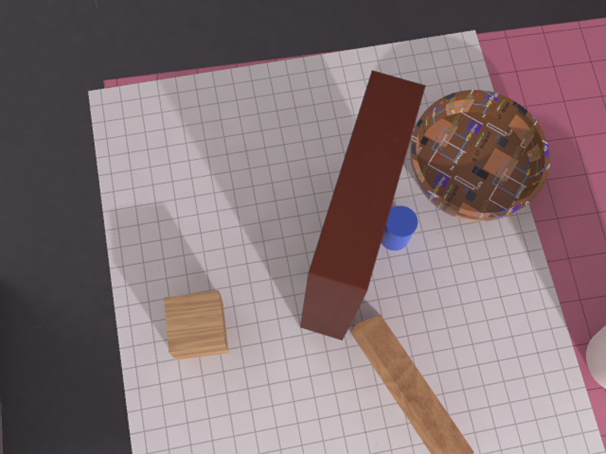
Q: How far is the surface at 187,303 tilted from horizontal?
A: 0 deg.
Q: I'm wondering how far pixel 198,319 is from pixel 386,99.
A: 9 inches.
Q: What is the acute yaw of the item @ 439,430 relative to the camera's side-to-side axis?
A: 57 deg.
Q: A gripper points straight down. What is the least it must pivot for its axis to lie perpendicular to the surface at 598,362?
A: 82 deg.
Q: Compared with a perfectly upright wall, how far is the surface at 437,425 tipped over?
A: 34 deg.
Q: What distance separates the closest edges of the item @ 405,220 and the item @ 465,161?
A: 1 inch.
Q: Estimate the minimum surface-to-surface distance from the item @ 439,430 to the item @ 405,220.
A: 2 inches.
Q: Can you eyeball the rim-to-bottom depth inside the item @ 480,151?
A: 1 inch.
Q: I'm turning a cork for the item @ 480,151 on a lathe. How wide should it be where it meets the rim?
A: 4 inches.
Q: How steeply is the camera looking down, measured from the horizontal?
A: 72 deg.
